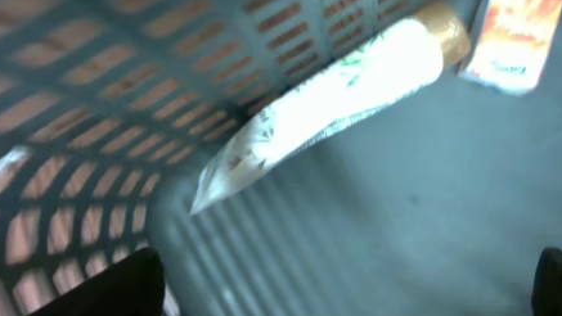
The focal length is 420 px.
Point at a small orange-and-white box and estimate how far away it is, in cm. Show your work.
Location: (515, 30)
Edges: (475, 21), (551, 47)
Span in the image = sqrt((551 - 475)^2 + (47 - 21)^2) = 80 px
Physical span ≈ 5.5 cm
Depth = focal length * physical span / span in the image = 420 * 5.5 / 80 = 28.9 cm
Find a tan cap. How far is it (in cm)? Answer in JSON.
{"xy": [446, 34], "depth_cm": 28.6}
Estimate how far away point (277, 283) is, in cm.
30.7
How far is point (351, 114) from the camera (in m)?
0.274
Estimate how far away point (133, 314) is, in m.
0.086
